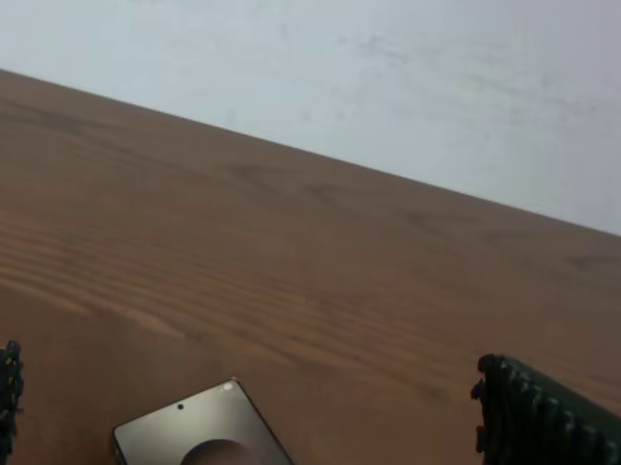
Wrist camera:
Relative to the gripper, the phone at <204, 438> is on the left.
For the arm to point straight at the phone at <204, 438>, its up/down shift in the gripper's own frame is 5.7in down.
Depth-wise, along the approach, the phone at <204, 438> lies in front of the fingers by 4.0in.
